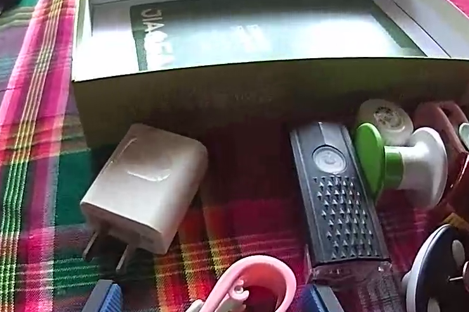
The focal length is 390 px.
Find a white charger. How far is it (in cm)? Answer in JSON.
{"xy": [139, 199], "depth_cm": 12.8}
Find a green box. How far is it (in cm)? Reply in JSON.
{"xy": [187, 42], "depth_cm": 21.4}
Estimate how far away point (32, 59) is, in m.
0.209
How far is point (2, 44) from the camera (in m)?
0.222
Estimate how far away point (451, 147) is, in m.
0.156
